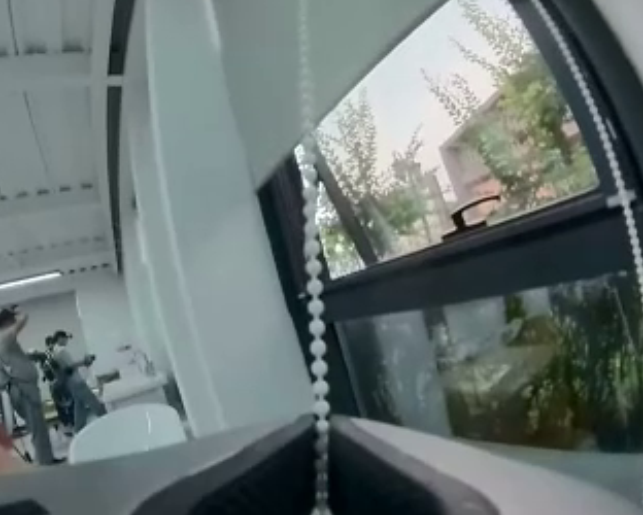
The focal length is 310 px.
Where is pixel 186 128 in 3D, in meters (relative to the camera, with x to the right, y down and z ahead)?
(-0.360, -0.344, 0.761)

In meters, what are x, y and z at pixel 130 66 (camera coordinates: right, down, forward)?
(-1.117, -1.118, 1.501)

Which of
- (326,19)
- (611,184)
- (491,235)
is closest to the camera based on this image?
(611,184)

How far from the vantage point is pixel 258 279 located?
0.775m

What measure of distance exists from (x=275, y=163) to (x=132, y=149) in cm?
128.9

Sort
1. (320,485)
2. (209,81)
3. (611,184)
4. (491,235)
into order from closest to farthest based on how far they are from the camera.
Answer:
1. (320,485)
2. (611,184)
3. (491,235)
4. (209,81)

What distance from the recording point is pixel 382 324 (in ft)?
3.096

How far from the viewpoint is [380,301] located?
60.7 cm

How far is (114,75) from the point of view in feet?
5.240

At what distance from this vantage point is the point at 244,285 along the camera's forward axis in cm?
75.1

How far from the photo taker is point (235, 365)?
0.688 meters

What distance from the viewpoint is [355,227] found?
91.0cm

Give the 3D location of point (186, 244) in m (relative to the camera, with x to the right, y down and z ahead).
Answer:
(-0.317, -0.032, 0.697)

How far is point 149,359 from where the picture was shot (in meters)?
2.581

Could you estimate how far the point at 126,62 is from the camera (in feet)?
4.836

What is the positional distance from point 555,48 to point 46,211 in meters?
4.058

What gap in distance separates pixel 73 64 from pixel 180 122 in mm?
1580

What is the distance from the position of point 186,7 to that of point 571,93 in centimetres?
114.6

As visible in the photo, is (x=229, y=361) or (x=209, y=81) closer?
(x=229, y=361)

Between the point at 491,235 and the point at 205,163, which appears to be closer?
the point at 491,235

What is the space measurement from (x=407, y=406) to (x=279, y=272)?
0.598 metres

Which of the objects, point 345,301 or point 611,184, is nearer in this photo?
point 611,184

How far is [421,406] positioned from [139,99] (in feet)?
7.024
